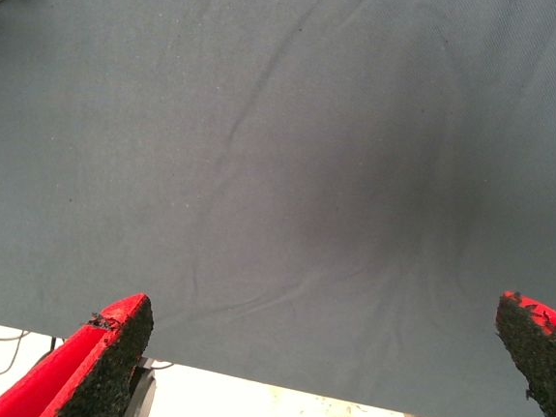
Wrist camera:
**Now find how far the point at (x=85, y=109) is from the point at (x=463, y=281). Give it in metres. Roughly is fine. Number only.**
0.28

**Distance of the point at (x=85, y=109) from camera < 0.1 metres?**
no

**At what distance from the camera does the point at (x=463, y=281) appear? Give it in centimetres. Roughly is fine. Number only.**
27

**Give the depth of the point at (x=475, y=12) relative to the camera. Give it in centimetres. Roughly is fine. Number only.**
19

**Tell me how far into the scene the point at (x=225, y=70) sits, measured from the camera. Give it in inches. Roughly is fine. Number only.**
9

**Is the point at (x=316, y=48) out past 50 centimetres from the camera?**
no

